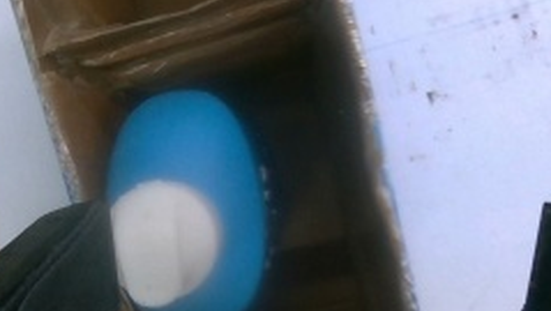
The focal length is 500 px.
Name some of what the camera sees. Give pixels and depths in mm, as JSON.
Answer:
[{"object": "blue bottle", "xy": [187, 208], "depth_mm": 155}]

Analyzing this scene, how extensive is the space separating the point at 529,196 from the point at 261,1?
239 millimetres

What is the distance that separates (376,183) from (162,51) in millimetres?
108

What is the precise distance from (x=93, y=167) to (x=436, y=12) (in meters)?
0.25

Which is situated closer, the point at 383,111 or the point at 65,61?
the point at 65,61

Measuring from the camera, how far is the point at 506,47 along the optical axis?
0.33 metres

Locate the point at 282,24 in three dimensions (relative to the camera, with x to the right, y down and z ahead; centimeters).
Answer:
(0.3, -5.7, 22.1)

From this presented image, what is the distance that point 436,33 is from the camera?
33.3 centimetres

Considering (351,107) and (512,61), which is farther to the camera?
(512,61)

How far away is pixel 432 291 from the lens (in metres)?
0.33

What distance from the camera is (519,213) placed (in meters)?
0.33

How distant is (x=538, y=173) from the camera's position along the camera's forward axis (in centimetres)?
33.1

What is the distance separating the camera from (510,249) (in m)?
0.33

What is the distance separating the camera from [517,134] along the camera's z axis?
0.33 meters

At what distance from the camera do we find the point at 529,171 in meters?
0.33

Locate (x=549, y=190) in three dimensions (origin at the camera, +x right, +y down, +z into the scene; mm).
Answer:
(182, 23, 330)

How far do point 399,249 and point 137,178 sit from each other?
0.09 metres

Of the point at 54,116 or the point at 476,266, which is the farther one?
the point at 476,266
